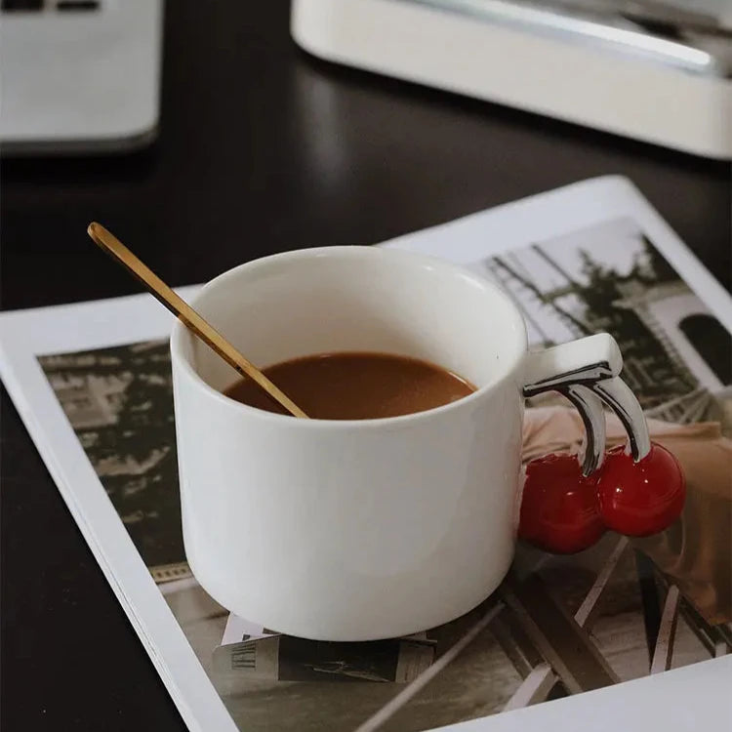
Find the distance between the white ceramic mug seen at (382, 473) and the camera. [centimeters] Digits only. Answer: 45.2
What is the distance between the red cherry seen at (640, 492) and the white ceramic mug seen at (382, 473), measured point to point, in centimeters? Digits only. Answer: 7.8
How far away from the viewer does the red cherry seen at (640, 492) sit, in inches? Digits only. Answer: 19.5
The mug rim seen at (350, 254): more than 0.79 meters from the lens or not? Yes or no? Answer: no
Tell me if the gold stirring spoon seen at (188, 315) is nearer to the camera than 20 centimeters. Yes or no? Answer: no
